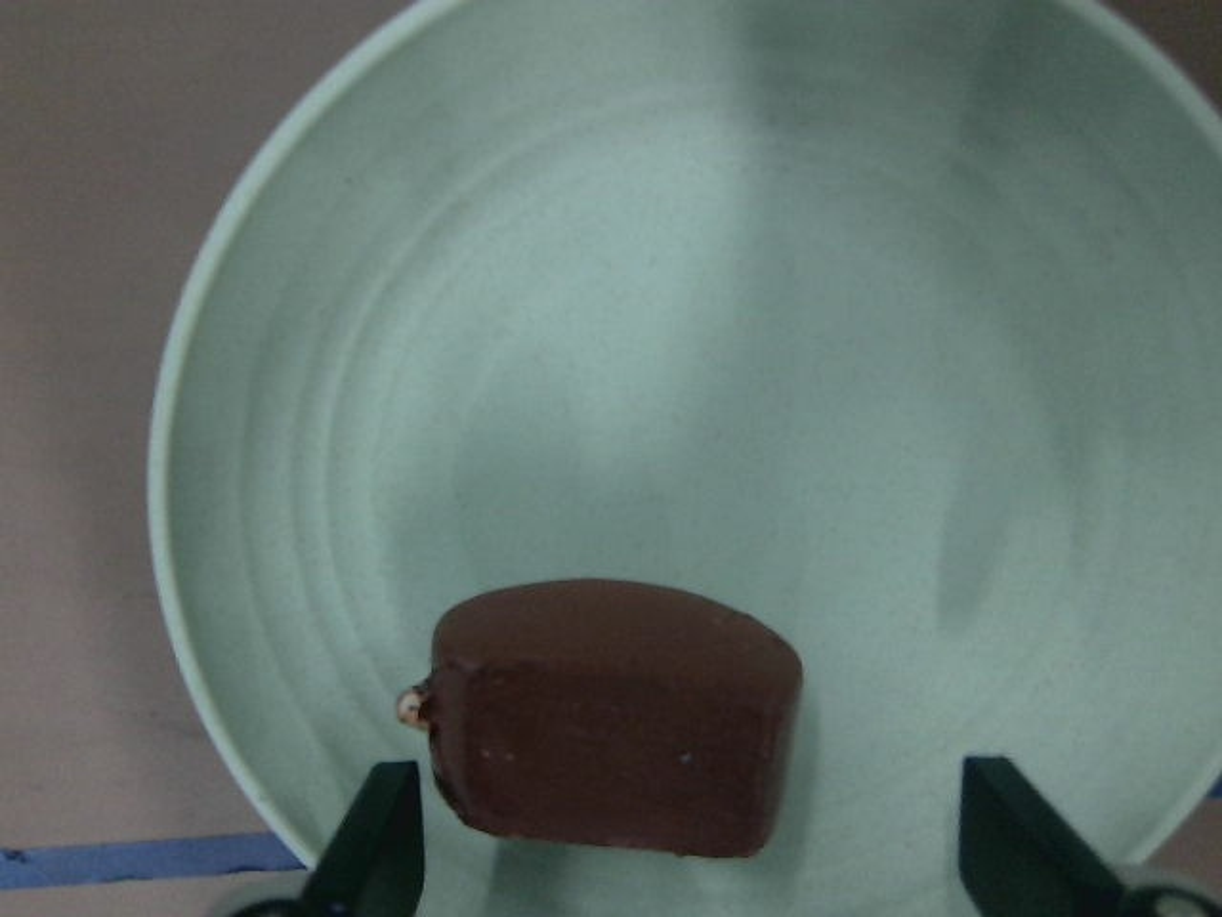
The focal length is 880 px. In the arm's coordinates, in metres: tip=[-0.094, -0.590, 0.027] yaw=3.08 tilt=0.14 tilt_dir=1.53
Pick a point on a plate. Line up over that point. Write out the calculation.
Plate: at (799, 314)
Going straight down, the gripper lands at: (684, 778)
Offset right in the image ≈ 0.023 m
Offset up in the image ≈ 0.082 m
Image right, in the arm's axes = (cos(yaw), sin(yaw)) = (cos(3.08), sin(3.08)) = (-0.998, 0.062)
Image up, in the arm's axes = (-sin(yaw), cos(yaw)) = (-0.062, -0.998)
Move = offset right * image right + offset up * image up = 0.023 * (-0.998, 0.062) + 0.082 * (-0.062, -0.998) = (-0.028, -0.080) m
Goal = tip + move = (-0.094, -0.590) + (-0.028, -0.080) = (-0.122, -0.670) m
Distance to move = sqrt((-0.028)^2 + (-0.080)^2) = 0.085 m
Lined up to begin with (within 0.02 m)? 0.085 >= 0.02, so no
